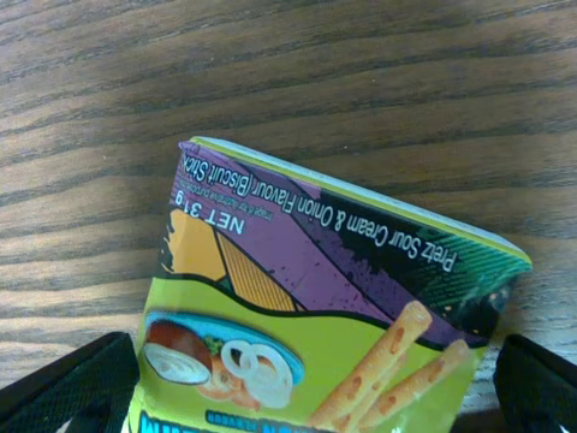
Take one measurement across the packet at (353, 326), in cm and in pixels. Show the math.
True size ≈ 7.3 cm
Edges: (152, 281), (482, 355)
Apparent size = √((482 - 152)² + (355 - 281)²) = 338 px
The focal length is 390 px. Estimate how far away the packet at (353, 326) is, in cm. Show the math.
Depth = focal length · true size / apparent size = 390 · 7.3 / 338 = 8.4 cm
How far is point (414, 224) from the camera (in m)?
0.078
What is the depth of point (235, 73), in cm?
10.9
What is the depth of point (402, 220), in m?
0.078
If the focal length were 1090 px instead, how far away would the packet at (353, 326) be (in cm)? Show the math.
Depth = focal length · true size / apparent size = 1090 · 7.3 / 338 = 23.5 cm
